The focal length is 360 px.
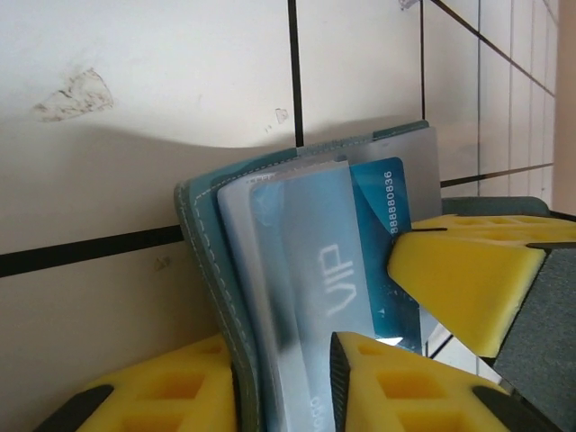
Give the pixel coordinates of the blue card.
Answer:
(382, 217)

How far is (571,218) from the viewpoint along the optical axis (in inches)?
5.85

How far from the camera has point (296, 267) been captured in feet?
0.296

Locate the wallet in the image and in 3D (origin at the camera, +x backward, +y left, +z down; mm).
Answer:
(211, 261), at (-71, 15, 9)

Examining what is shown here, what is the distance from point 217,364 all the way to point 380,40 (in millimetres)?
142

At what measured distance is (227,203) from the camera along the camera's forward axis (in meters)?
0.072

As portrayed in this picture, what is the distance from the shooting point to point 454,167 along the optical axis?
22.4 cm

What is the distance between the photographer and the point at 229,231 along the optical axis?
0.074m

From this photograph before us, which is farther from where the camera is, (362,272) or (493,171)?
(493,171)

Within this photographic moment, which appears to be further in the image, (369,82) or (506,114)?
(506,114)

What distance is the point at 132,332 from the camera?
78mm

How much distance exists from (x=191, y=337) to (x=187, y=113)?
0.055 meters

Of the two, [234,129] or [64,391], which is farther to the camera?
[234,129]

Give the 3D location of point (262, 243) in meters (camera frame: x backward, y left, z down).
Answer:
(-0.080, 0.005, 0.006)

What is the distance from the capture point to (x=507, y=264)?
0.094m

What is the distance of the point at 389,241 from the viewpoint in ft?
0.381

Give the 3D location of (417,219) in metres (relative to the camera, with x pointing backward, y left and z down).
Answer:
(-0.139, -0.051, 0.000)

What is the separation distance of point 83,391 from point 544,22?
0.578 m
